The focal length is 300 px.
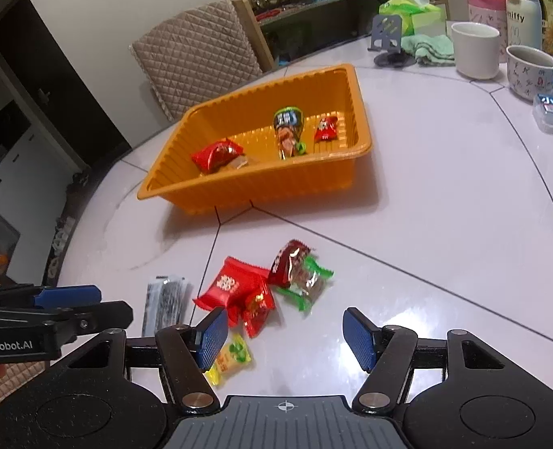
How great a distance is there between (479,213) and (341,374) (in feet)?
0.651

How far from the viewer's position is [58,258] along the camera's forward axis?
188.0 cm

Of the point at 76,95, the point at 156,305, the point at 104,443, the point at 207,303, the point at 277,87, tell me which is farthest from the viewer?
the point at 76,95

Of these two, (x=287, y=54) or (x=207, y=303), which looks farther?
(x=287, y=54)

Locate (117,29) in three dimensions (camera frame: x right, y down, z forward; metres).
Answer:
(-0.714, -0.885, 1.000)

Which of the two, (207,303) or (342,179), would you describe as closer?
(207,303)

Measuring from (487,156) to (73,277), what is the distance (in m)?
0.629

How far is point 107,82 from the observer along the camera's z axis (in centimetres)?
115.7

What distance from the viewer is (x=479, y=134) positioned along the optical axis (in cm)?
30.5

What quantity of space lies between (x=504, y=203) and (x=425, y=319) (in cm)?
15.1

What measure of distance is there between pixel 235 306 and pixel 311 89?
0.321 m

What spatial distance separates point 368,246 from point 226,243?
15.7 cm

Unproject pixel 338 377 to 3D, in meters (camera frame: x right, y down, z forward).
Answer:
(0.047, 0.118, 0.207)

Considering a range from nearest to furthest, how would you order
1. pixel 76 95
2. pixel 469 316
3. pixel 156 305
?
pixel 469 316 < pixel 156 305 < pixel 76 95

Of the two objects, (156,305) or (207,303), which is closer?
(207,303)

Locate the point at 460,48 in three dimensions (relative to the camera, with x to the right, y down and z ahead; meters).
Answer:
(0.288, -0.287, 0.354)

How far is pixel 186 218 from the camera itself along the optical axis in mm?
394

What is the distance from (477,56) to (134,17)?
1.321 m

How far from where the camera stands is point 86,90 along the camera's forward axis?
2.259 m

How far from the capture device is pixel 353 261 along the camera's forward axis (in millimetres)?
267

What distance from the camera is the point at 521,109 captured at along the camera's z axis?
0.304 metres

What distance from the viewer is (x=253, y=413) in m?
0.052

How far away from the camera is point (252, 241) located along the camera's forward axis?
1.066ft
